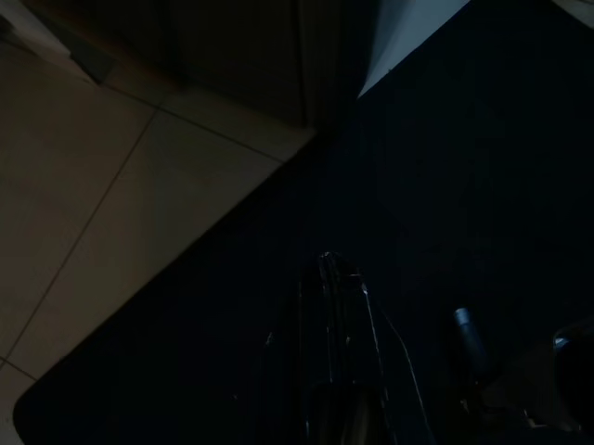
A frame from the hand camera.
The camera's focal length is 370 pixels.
- Given point <26, 392> and point <29, 54>, return the one closer to the camera.
- point <26, 392>
- Given the tiled floor near <112, 184> and point <338, 321>, return the one closer to the camera.
- point <338, 321>
- I'm wondering how far the tiled floor near <112, 184> is from point <26, 392>.
- 46.3 centimetres
- Depth estimate for point <284, 145>, please.
- 80.4 centimetres
- What depth does the camera see point <55, 354> at?
- 76.7 centimetres
